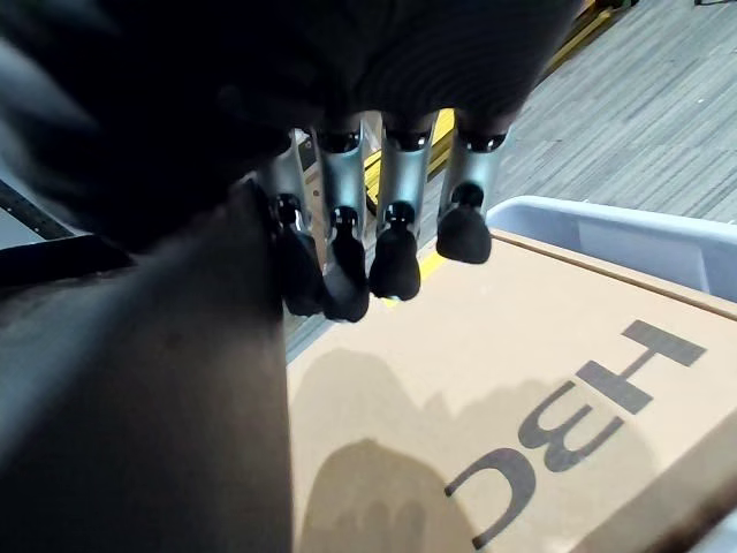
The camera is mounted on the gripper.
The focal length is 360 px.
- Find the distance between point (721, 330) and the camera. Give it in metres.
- 0.187 metres.
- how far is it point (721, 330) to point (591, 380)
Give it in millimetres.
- 67 millimetres.
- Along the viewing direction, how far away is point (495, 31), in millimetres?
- 56 millimetres.
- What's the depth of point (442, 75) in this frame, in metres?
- 0.062 metres.
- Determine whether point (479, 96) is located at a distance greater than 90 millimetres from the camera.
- No.
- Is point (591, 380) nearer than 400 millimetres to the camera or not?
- Yes.
